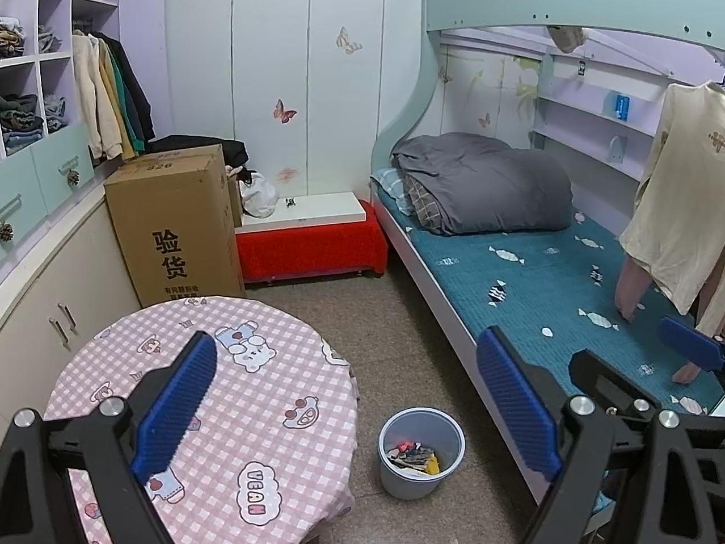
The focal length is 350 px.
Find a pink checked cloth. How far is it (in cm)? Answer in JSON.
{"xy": [261, 464], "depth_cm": 39.8}
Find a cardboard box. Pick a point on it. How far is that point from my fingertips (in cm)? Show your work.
Where the fingertips would meet: at (344, 328), depth ~ 13.1 cm
Cardboard box: at (239, 210), depth ~ 169.1 cm
Forward = object depth - fingertip depth = 169.1 - 13.1 = 156.0 cm
Right of the fingertips ~ -52.7 cm
Down from the fingertips ~ -17.1 cm
Distance = sqrt(forward**2 + right**2 + down**2) = sqrt(156.0**2 + (-52.7)**2 + (-17.1)**2) = 165.5 cm
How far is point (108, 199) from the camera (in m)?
1.092
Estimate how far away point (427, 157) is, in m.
1.734
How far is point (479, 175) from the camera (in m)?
1.509
